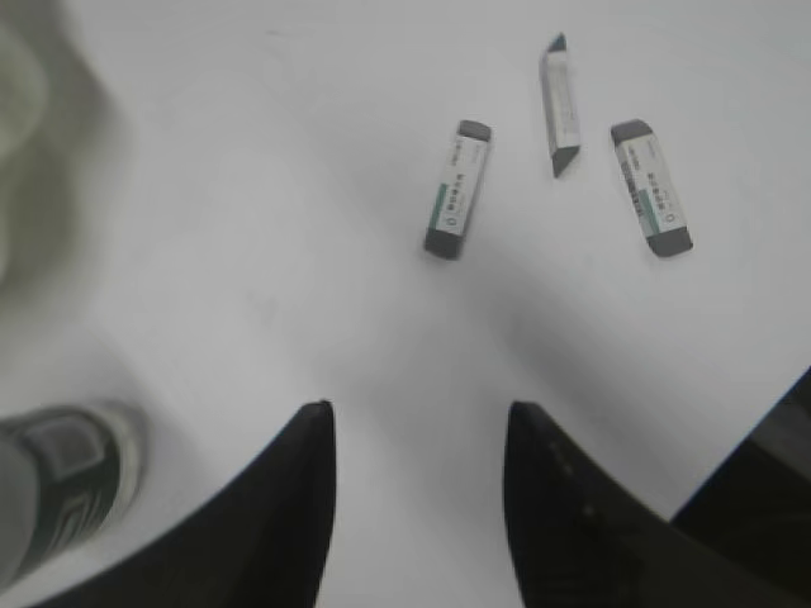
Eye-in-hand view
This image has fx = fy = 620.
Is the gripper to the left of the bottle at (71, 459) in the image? nope
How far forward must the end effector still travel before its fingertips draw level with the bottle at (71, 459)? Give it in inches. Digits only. 3
